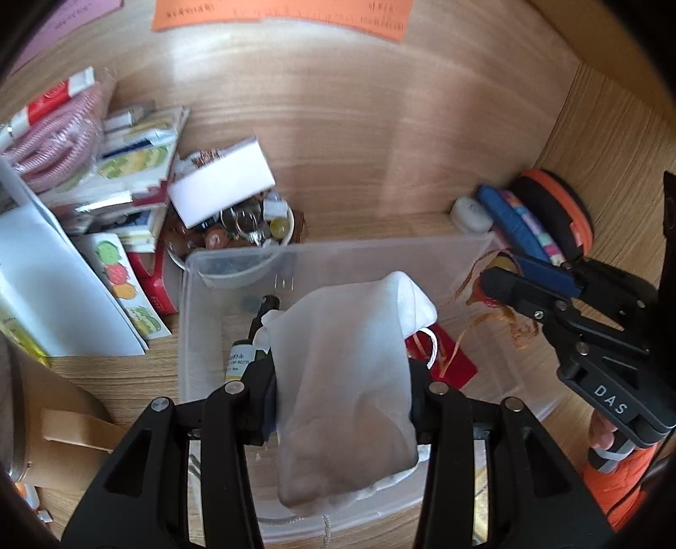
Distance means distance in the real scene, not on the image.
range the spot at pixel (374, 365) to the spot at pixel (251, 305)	15 centimetres
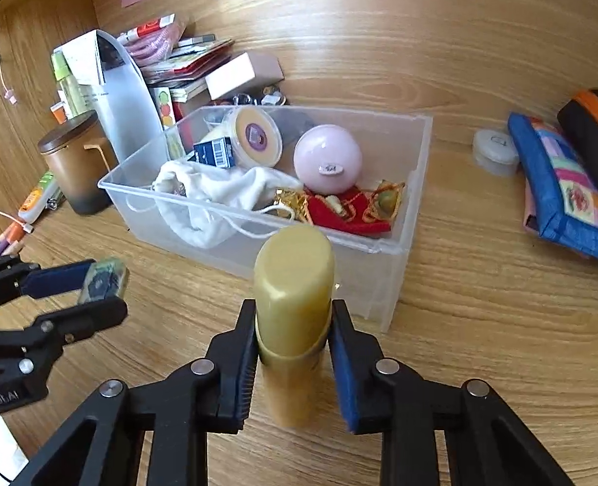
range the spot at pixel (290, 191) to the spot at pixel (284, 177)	2 centimetres
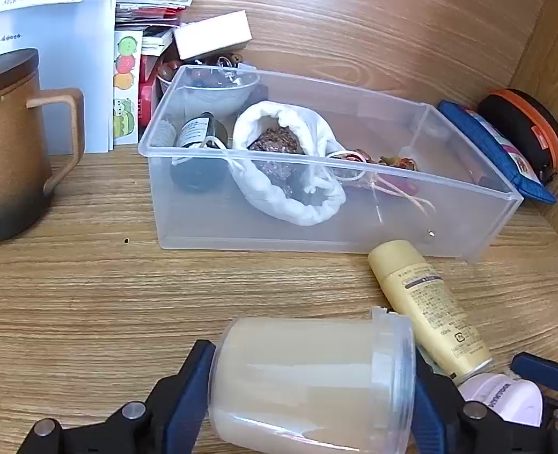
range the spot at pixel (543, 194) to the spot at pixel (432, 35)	26 centimetres
